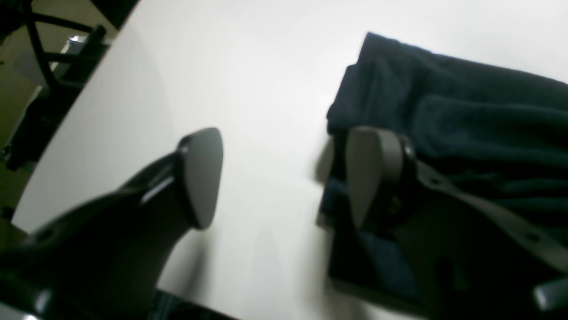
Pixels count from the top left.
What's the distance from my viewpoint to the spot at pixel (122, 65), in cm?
22.3 cm.
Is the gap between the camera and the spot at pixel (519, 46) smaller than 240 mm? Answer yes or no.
Yes.
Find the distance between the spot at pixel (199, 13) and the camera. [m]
0.231 m.
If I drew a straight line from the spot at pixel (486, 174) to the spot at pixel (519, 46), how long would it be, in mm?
112 mm.
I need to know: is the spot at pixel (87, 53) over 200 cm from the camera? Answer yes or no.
No.
